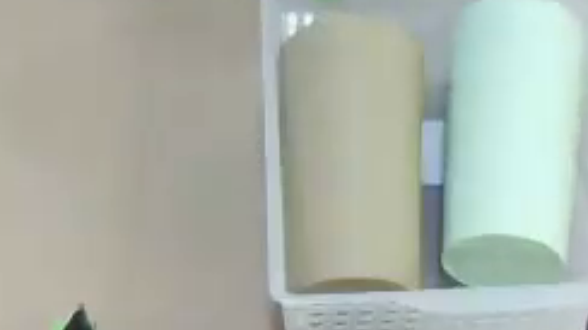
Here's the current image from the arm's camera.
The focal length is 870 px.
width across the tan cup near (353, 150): 7.3cm
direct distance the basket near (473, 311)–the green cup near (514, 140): 9.6cm
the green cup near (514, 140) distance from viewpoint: 44.7cm
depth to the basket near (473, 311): 39.7cm
